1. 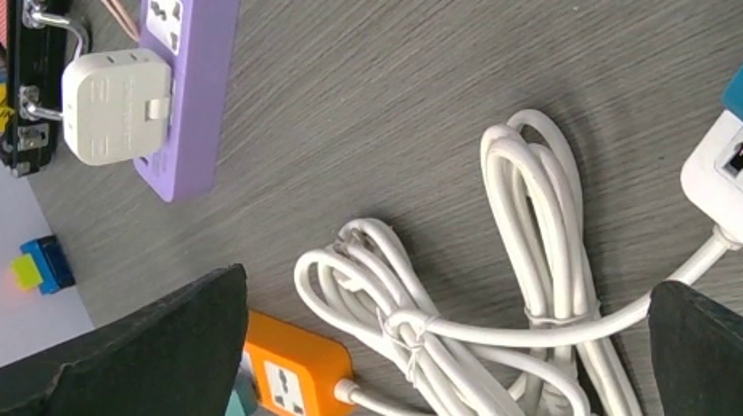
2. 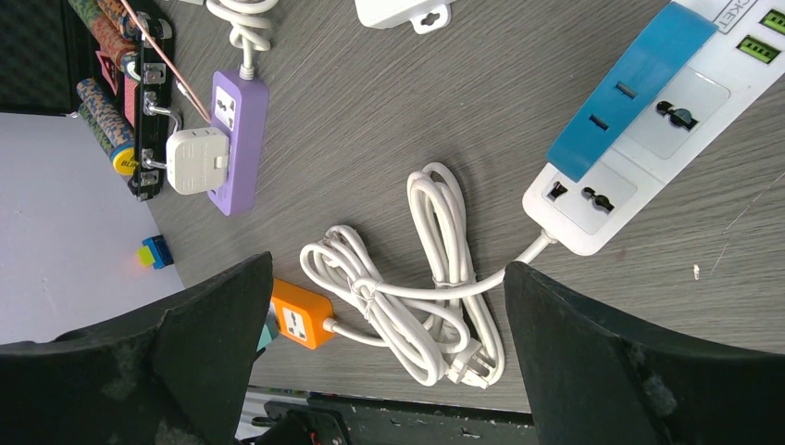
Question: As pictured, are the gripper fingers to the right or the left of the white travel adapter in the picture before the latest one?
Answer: right

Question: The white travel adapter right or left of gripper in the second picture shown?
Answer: left

